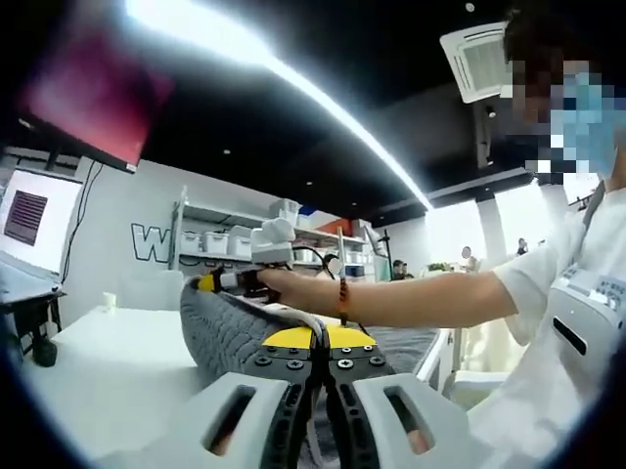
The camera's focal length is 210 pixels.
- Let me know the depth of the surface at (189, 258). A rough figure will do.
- About 242 centimeters
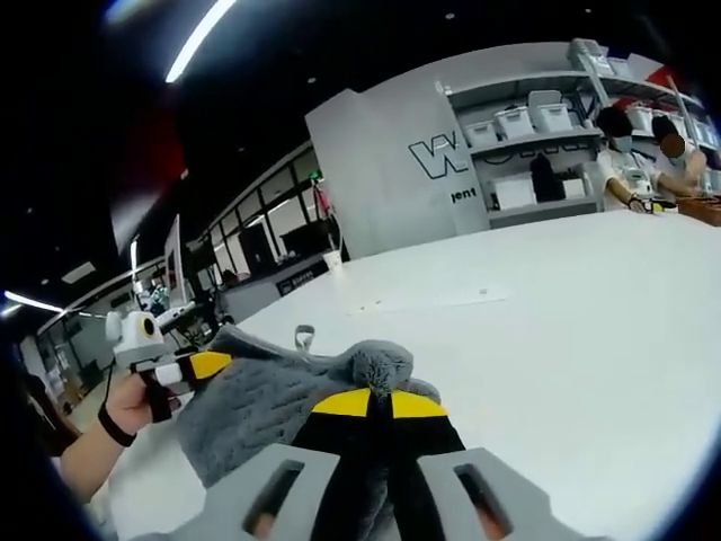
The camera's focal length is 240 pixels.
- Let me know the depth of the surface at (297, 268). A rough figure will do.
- About 237 centimeters
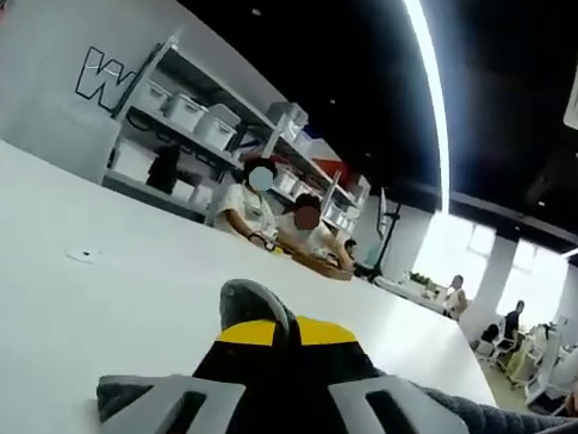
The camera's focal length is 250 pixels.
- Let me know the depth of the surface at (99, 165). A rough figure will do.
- About 75 centimeters
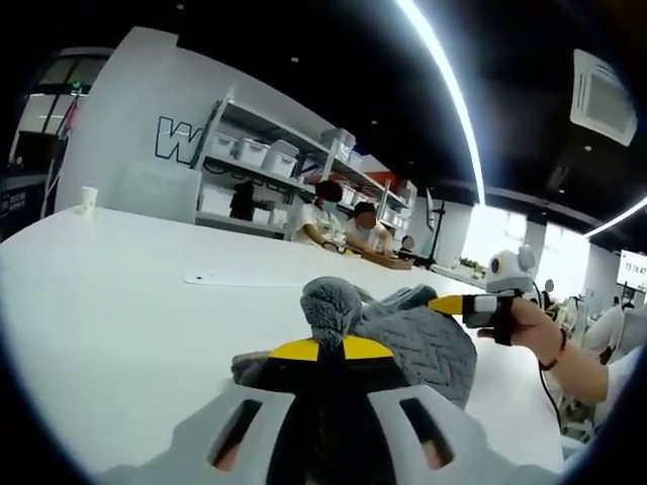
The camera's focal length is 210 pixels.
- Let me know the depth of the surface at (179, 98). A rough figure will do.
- About 155 centimeters
